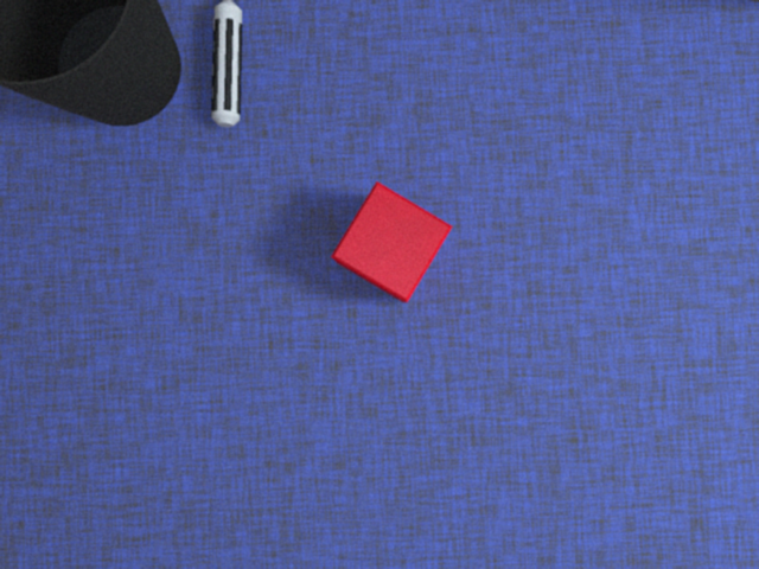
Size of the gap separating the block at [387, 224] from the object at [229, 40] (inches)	3.0 inches
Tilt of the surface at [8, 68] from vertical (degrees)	7°
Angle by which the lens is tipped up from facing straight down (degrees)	2°
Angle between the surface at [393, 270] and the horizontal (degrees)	0°
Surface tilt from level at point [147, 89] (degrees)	82°
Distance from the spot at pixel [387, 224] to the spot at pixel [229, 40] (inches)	4.7 inches
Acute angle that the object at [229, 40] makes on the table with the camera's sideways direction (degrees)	89°
